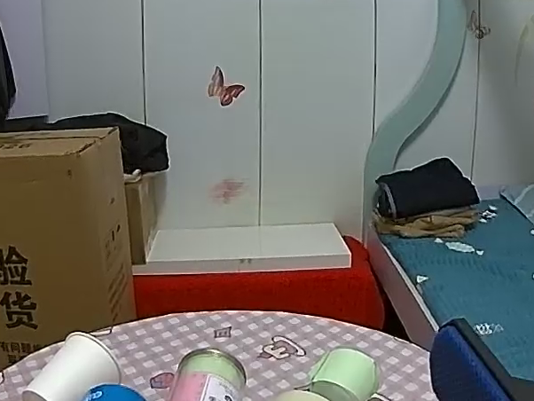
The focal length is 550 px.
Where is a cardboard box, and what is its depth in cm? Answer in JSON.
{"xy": [145, 190], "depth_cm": 173.0}
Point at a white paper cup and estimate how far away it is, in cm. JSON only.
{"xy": [85, 362], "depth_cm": 49.9}
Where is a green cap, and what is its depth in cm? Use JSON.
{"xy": [347, 378], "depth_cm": 46.7}
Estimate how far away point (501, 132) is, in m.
1.810
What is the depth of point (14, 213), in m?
1.196
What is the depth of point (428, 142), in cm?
183.0
